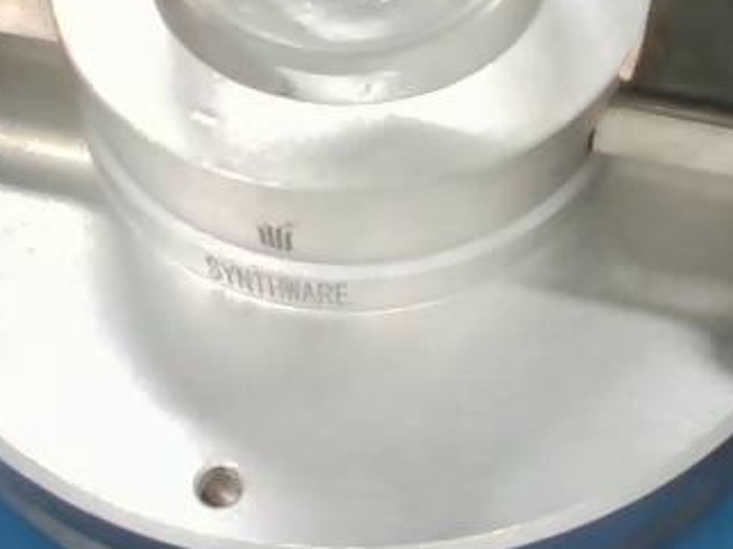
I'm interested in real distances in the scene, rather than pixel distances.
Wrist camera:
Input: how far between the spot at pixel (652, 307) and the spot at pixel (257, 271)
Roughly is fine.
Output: ~5 centimeters
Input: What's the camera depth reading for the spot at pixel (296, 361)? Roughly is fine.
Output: ~18 centimeters
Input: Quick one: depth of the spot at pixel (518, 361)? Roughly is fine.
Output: ~18 centimeters
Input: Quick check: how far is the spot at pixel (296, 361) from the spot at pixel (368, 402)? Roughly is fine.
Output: ~1 centimeter
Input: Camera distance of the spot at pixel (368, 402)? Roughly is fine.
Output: ~18 centimeters
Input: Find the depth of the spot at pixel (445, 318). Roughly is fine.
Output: ~18 centimeters
